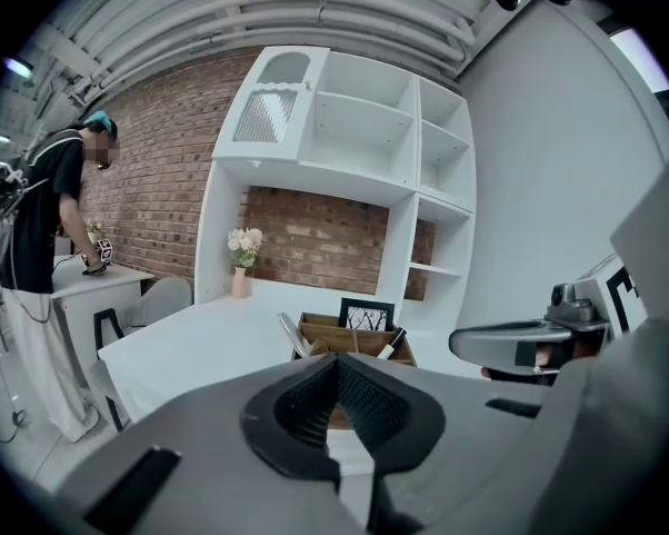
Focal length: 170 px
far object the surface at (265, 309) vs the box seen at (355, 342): the surface at (265, 309)
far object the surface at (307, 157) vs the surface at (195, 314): the surface at (307, 157)
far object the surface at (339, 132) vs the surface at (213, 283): the surface at (339, 132)
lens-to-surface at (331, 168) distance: 19.3 in
